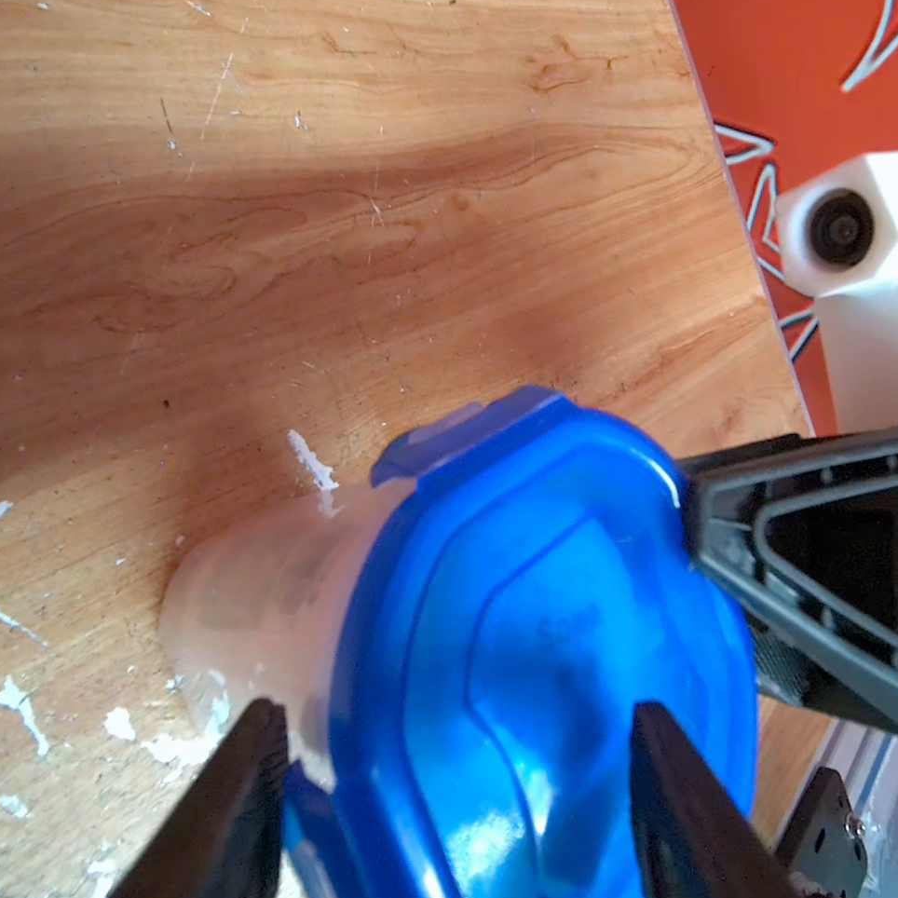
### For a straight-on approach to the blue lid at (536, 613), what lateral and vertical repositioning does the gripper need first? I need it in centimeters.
1.0 cm right; 1.6 cm up

